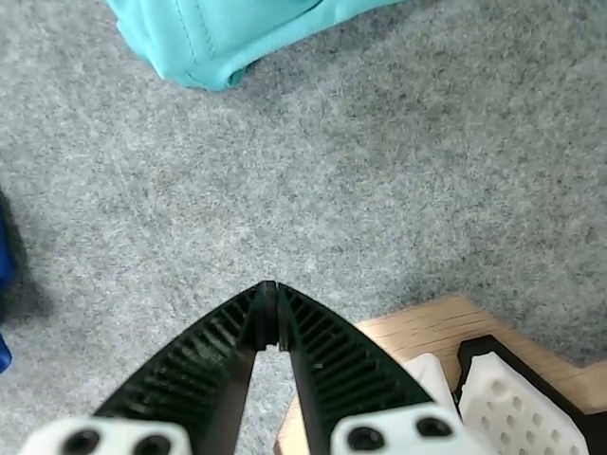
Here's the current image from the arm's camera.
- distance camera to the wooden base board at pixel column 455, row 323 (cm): 18.4
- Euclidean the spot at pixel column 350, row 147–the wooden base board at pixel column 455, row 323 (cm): 8.7
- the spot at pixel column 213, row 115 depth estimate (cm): 18.0
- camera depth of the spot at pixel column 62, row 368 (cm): 22.6
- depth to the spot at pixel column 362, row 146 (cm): 17.4
